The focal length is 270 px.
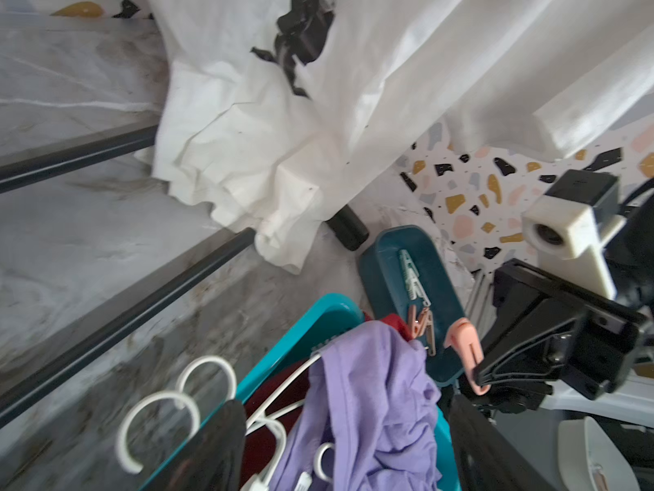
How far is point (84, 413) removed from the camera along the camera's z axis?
25.0 cm

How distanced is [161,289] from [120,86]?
0.881ft

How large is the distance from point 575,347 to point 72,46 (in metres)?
0.614

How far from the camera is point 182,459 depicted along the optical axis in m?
0.067

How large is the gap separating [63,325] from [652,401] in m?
0.683

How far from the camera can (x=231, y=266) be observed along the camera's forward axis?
0.364 m

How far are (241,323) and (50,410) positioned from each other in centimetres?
16.5

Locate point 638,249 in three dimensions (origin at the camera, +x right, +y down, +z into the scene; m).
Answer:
(0.246, 0.003, 0.197)

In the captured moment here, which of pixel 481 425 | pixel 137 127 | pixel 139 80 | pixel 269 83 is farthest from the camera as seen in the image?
pixel 139 80

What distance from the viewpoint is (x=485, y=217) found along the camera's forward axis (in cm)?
63.9

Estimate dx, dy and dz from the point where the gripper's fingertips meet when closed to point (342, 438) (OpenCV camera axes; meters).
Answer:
(0.006, 0.093, 0.125)

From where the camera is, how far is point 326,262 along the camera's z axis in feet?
1.450

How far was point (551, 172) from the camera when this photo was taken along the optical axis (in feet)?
1.738

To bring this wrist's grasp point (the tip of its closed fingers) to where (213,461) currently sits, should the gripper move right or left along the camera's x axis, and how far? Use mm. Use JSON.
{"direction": "left", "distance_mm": 36}

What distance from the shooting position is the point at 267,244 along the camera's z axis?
36.6 centimetres

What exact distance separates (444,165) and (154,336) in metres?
0.637

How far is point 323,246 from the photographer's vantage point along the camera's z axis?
17.75 inches

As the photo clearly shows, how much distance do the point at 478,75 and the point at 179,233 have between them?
34.6 cm

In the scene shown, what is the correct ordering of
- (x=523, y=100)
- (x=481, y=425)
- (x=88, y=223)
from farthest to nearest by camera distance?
1. (x=88, y=223)
2. (x=523, y=100)
3. (x=481, y=425)

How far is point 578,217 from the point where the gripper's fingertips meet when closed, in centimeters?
16.9

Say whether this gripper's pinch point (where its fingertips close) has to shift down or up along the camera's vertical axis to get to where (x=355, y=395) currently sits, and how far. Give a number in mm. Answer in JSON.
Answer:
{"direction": "down", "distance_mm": 73}

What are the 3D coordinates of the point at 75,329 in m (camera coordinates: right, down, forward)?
(-0.230, 0.073, 0.269)

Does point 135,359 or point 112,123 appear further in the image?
point 112,123

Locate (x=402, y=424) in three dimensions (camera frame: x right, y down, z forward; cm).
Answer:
(7.8, 17.1, 26.8)

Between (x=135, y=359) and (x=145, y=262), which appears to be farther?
(x=145, y=262)

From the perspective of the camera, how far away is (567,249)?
0.165 m

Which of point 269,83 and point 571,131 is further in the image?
point 269,83
